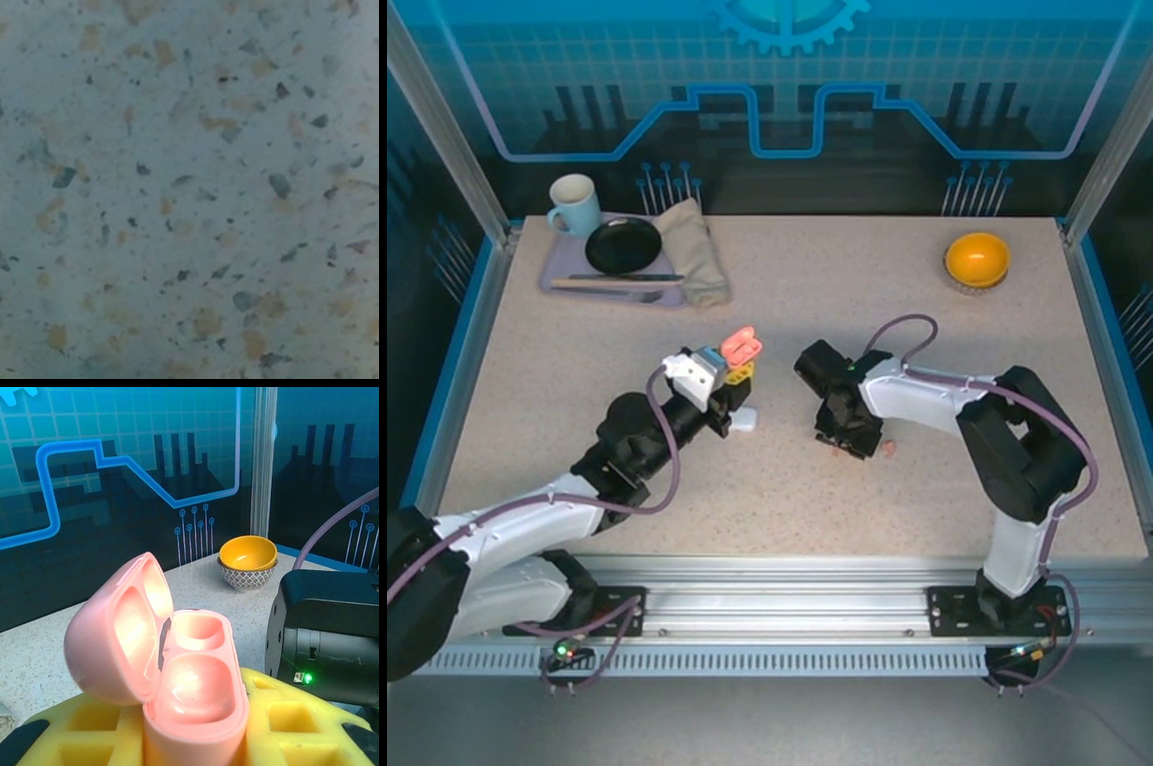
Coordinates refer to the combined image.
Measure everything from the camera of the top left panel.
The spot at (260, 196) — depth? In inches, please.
3.1 inches
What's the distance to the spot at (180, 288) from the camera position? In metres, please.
0.083 metres
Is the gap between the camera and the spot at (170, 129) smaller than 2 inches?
no
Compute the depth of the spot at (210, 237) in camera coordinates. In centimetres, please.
8.1 centimetres
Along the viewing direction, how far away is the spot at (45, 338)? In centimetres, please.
8.6 centimetres
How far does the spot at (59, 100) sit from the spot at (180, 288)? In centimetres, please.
2.8 centimetres
